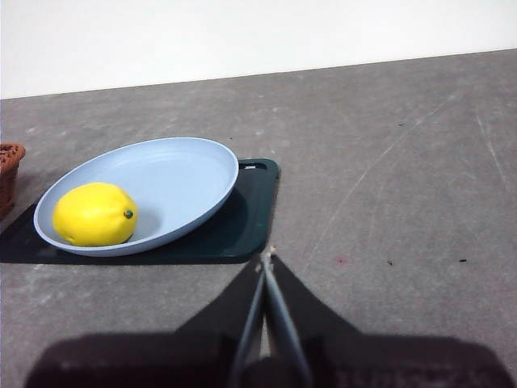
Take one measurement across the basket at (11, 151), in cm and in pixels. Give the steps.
True size ≈ 7.2 cm
Opposite edges: (12, 143), (12, 207)
Apparent size = 207 - 143 = 64 px
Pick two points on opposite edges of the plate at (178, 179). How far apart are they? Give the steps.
True size ≈ 18.7 cm
Opposite edges: (35, 229), (237, 166)
Apparent size = sqrt((237 - 35)^2 + (229 - 166)^2) = 212 px
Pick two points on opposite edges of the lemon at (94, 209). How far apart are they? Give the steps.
True size ≈ 5.7 cm
Opposite edges: (94, 182), (94, 246)
Apparent size = 246 - 182 = 64 px
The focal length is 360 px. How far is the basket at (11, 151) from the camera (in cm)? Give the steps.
Distance = focal length * true size / apparent size = 360 * 7.2 / 64 = 40.5 cm
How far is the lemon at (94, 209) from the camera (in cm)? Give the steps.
Distance = focal length * true size / apparent size = 360 * 5.7 / 64 = 32.1 cm
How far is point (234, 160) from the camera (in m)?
0.369
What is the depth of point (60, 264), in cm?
32.8
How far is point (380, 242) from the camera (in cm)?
30.2
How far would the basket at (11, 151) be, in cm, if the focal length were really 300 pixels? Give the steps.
Distance = focal length * true size / apparent size = 300 * 7.2 / 64 = 33.8 cm
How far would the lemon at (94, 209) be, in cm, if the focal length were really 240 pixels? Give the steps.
Distance = focal length * true size / apparent size = 240 * 5.7 / 64 = 21.4 cm
